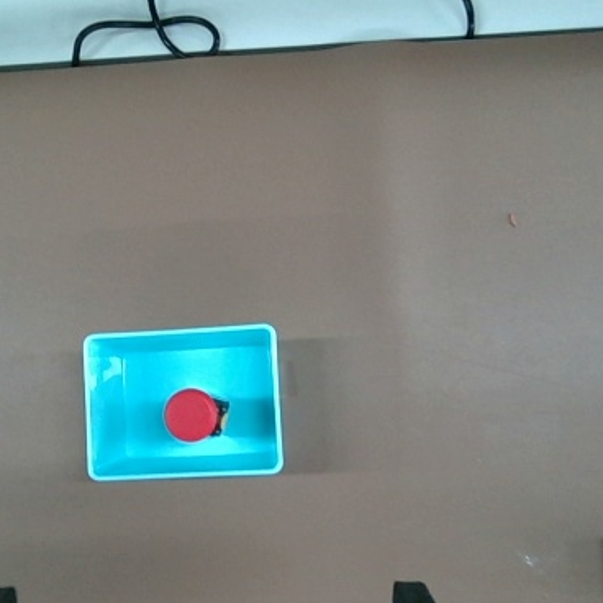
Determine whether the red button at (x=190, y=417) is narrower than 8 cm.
yes
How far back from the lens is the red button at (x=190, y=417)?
About 453 mm from the camera.
